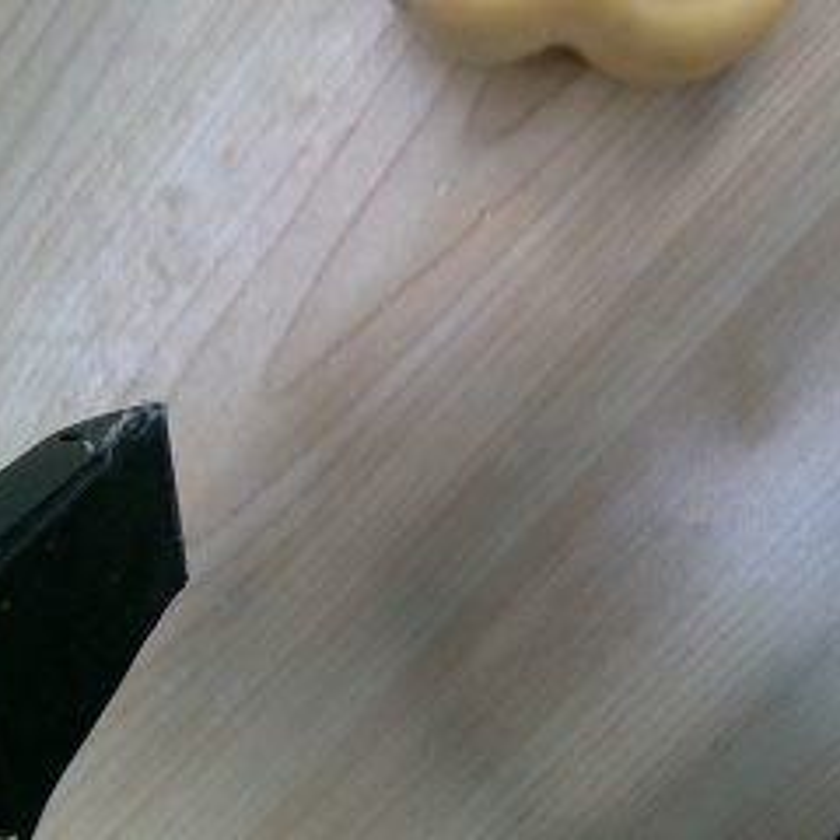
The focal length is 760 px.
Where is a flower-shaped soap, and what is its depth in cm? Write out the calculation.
Pixel: (659, 43)
Edge pixels: (442, 42), (754, 42)
Apparent size = 754 - 442 = 312 px
Actual size ~ 3.7 cm
Distance from the camera = focal length * actual size / apparent size = 760 * 3.7 / 312 = 9.0 cm
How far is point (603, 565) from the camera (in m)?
0.126
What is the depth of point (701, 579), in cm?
12.6
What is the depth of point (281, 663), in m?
0.131
